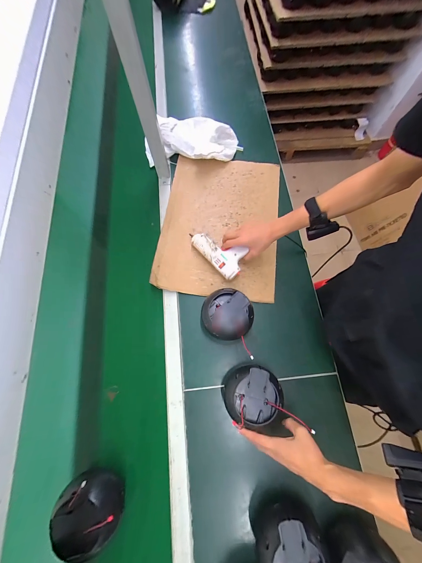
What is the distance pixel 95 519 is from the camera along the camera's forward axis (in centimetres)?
40.7

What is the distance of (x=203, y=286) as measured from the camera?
0.628 metres

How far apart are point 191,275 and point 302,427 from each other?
17.36 inches

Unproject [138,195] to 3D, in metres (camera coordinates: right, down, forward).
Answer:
(-0.291, -0.348, 0.868)

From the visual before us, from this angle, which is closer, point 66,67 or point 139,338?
point 66,67

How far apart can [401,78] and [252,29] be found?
938mm

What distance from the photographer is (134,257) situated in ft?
3.496

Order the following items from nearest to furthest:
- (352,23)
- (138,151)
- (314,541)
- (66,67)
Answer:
(66,67)
(314,541)
(138,151)
(352,23)

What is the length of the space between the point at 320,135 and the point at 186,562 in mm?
2136

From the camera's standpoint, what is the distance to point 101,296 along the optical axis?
1.060 metres

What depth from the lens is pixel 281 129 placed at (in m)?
1.523

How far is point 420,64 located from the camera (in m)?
1.178

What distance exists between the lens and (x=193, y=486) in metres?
0.484

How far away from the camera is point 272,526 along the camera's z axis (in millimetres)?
443

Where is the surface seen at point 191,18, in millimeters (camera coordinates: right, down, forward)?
(-101, -1334, 1096)

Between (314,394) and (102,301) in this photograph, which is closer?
(314,394)

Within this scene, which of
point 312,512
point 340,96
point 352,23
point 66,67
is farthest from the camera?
point 340,96

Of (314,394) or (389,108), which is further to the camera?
(389,108)

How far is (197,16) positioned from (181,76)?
466 millimetres

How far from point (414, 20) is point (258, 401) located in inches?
73.36

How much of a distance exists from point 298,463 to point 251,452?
0.152 meters

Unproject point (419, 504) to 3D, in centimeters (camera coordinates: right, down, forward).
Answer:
(27.3, 29.2, 28.2)

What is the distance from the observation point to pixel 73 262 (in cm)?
94.9
